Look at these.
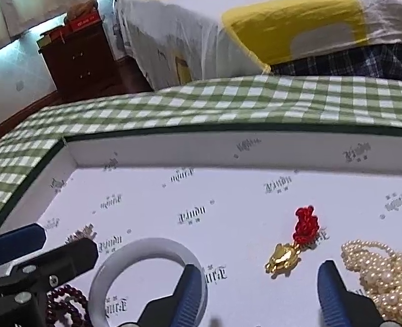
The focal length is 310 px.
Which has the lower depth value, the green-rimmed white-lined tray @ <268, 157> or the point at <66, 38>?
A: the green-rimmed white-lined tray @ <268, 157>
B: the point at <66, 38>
A: the green-rimmed white-lined tray @ <268, 157>
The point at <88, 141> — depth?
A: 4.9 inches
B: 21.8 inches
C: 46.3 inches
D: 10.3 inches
D: 10.3 inches
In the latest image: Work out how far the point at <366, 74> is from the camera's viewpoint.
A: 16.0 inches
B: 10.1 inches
A: 16.0 inches
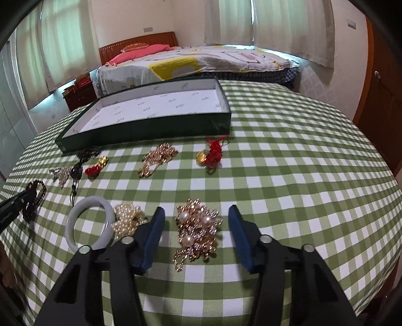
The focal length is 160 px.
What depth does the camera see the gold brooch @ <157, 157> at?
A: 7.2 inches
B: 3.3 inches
A: 7.2 inches
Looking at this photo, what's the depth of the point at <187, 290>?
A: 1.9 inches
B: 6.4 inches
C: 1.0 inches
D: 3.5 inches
D: 3.5 inches
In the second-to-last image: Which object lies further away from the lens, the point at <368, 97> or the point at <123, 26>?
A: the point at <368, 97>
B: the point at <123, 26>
B: the point at <123, 26>
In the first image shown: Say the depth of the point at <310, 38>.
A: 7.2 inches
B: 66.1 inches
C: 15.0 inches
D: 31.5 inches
C: 15.0 inches
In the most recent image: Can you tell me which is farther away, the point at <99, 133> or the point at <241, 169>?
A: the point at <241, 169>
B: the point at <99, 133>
B: the point at <99, 133>
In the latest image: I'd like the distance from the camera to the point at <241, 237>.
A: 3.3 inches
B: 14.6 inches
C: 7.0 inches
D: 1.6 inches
A: 3.3 inches
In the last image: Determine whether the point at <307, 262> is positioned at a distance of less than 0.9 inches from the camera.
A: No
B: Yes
A: No
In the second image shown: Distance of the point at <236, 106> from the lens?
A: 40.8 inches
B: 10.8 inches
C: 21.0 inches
B: 10.8 inches
